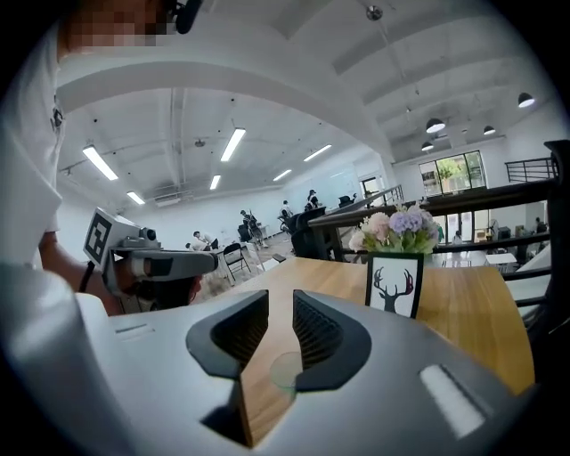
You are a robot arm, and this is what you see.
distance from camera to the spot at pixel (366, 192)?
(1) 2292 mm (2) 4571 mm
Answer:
2
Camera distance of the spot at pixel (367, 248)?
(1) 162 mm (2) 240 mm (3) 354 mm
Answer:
3
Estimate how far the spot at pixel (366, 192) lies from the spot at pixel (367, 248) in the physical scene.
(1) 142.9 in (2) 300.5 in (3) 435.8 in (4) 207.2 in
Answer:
4
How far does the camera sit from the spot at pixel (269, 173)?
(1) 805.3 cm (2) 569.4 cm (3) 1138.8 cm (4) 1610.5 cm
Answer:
2
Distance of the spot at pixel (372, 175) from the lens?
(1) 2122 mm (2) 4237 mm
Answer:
2
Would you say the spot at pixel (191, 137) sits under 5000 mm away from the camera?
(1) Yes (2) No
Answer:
1
